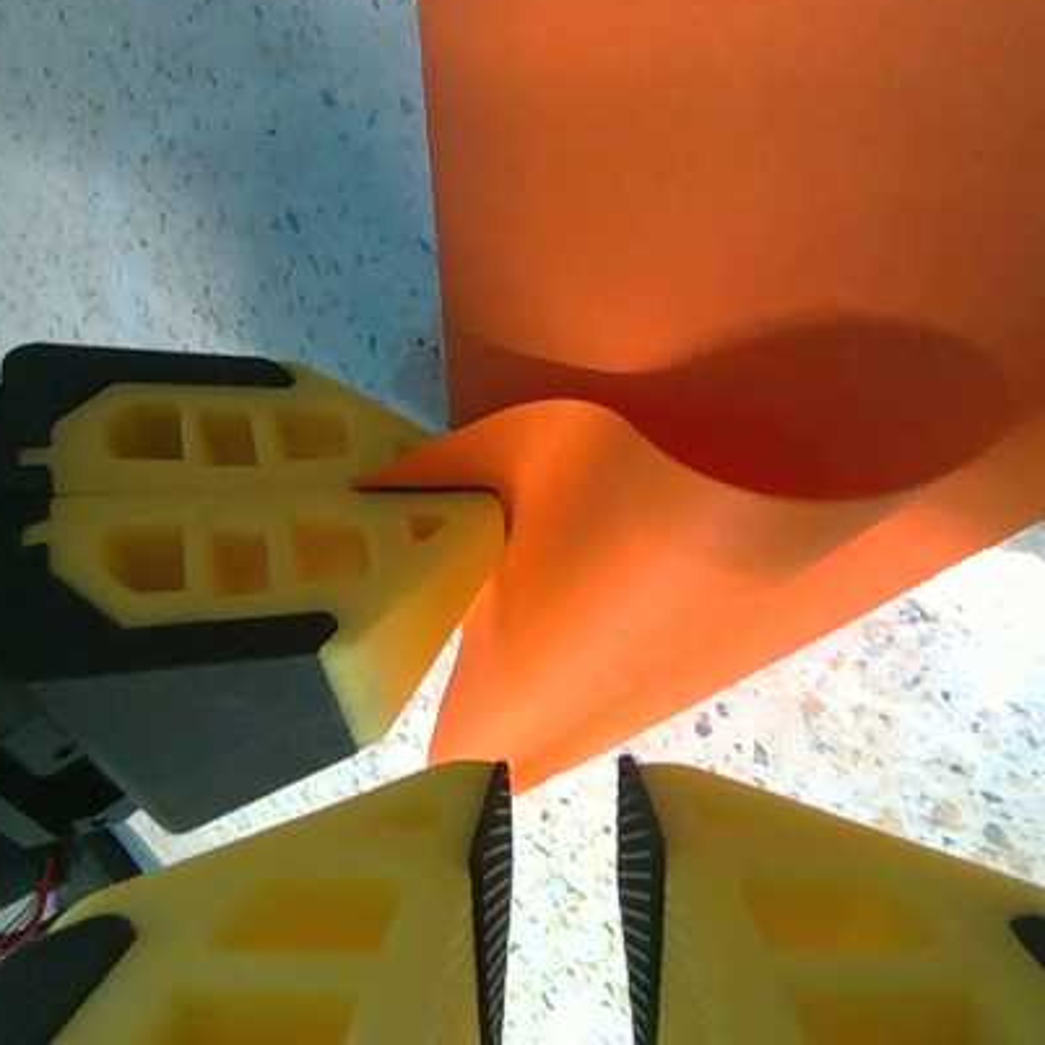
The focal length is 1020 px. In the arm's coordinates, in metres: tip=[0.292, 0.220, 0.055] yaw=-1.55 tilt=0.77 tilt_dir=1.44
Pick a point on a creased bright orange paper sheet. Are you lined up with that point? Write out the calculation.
Creased bright orange paper sheet: at (791, 71)
Where the gripper would land if lowered straight down: (818, 623)
Gap right in the picture ≈ -0.011 m
Gap up in the picture ≈ 0.062 m
Picture right, in the arm's axes = (cos(yaw), sin(yaw)) = (cos(-1.55), sin(-1.55)) = (0.021, -1.000)
Picture up, in the arm's axes = (-sin(yaw), cos(yaw)) = (1.000, 0.021)
Move = gap right × picture right + gap up × picture up = -0.011 × (0.021, -1.000) + 0.062 × (1.000, 0.021) = (0.062, 0.012) m
Target = tip + move = (0.292, 0.220) + (0.062, 0.012) = (0.354, 0.232) m
Distance to move = √(0.062² + 0.012²) = 0.063 m
Lined up (within 0.02 m)? 0.063 ≥ 0.02, so no
